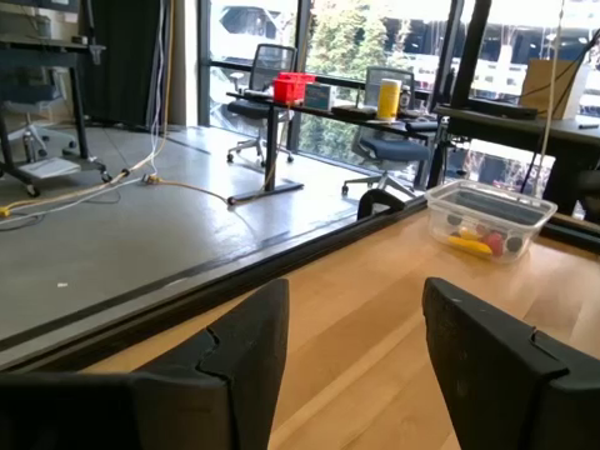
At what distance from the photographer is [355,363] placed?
354 millimetres

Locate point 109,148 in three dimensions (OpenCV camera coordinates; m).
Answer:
(-1.857, -0.750, 4.045)

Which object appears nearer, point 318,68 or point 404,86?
point 404,86

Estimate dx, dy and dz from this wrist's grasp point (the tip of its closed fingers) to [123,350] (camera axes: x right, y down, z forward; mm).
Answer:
(-162, 84, 232)

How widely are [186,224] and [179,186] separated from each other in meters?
0.724

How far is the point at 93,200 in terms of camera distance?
285.1 cm

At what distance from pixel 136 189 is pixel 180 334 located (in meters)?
2.993

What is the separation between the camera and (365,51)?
356.6cm

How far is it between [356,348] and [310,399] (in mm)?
78

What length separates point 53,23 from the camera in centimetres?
297.3

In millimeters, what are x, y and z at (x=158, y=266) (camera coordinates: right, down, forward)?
(-732, 218, 2131)

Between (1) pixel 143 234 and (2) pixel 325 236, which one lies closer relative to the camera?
(2) pixel 325 236

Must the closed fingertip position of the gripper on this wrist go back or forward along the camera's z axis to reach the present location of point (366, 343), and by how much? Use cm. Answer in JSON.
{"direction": "forward", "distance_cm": 27.2}

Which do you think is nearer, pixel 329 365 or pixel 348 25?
pixel 329 365

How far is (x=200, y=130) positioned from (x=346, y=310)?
198.11 inches

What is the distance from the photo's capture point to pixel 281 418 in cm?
29.5

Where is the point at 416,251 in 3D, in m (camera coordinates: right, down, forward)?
(0.168, 0.039, 0.573)

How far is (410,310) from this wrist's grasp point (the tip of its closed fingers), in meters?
0.354

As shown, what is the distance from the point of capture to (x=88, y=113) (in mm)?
4782

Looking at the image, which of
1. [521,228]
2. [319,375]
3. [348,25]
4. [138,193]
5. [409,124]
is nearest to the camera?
[319,375]

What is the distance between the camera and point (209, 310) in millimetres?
403

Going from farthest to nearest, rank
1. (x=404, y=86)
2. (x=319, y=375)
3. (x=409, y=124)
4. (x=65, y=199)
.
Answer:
1. (x=65, y=199)
2. (x=404, y=86)
3. (x=409, y=124)
4. (x=319, y=375)

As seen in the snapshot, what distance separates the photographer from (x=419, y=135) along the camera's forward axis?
6.500 feet

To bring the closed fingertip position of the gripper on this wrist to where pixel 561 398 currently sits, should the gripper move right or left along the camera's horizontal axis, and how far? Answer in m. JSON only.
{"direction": "right", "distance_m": 0.019}

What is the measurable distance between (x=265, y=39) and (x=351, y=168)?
165.0cm

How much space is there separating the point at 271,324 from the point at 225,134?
5182 millimetres

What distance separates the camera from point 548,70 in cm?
108.5
